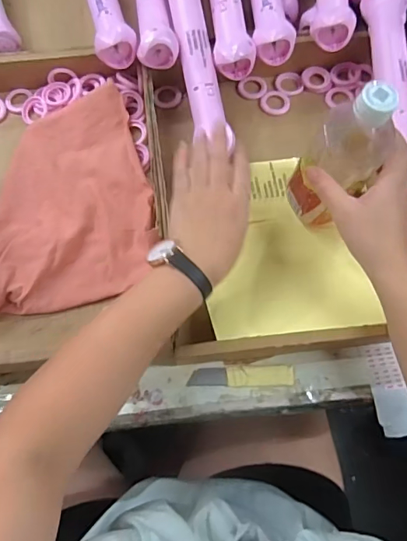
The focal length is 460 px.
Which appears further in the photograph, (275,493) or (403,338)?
(275,493)

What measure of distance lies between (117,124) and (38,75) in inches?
4.99

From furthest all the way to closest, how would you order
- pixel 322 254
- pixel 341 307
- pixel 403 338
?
pixel 322 254 > pixel 341 307 > pixel 403 338

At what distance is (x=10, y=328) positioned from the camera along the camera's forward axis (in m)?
0.47

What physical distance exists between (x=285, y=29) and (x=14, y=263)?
404 millimetres

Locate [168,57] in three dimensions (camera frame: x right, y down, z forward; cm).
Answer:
(-4.1, -25.0, 51.6)

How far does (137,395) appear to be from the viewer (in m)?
0.46

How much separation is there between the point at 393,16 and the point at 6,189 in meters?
0.50

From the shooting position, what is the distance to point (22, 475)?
0.29 metres

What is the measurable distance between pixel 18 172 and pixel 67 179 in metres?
0.06

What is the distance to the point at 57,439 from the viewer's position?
318 mm

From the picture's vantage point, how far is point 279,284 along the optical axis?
19.53 inches

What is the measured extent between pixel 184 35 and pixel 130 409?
41.9cm

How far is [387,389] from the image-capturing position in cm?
47.7

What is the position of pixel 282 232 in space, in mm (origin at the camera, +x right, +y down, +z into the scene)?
(89, -44, 523)

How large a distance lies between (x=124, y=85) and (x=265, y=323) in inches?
13.29

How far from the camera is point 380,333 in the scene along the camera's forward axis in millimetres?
434

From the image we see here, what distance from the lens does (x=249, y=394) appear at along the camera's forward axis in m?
0.47

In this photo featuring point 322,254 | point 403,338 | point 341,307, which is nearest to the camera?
point 403,338

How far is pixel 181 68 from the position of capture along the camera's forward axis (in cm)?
52.9

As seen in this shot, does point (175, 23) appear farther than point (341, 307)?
Yes

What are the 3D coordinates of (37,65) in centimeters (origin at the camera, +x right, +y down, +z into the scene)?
(-21.0, -26.0, 55.2)

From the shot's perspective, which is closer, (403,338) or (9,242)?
(403,338)
